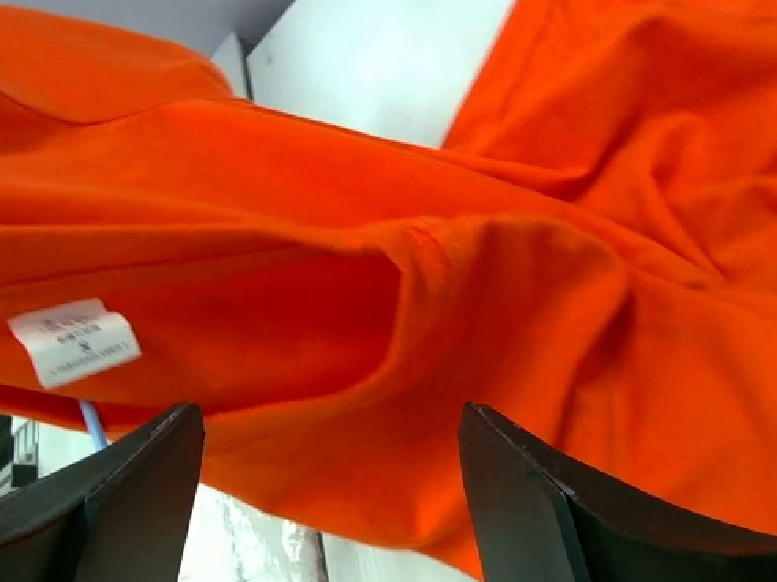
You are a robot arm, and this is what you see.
L/R of the white label w.r.t. gripper:
left
the white label depth value (cm):
15.7
